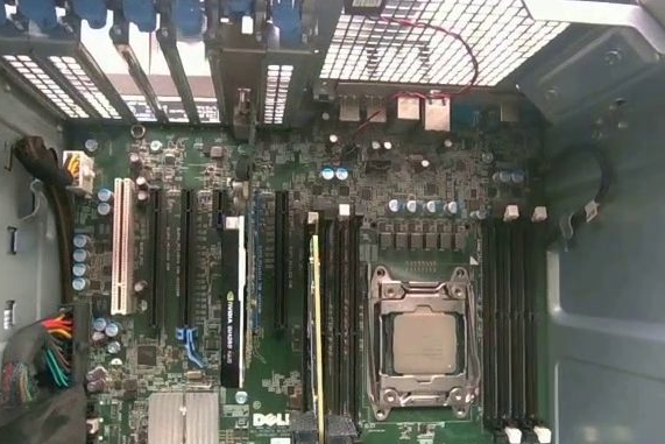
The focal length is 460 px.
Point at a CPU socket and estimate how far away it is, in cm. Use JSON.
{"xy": [423, 356], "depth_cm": 30.6}
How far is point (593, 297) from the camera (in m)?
0.285
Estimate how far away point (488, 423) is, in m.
0.312
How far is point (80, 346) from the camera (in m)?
0.278
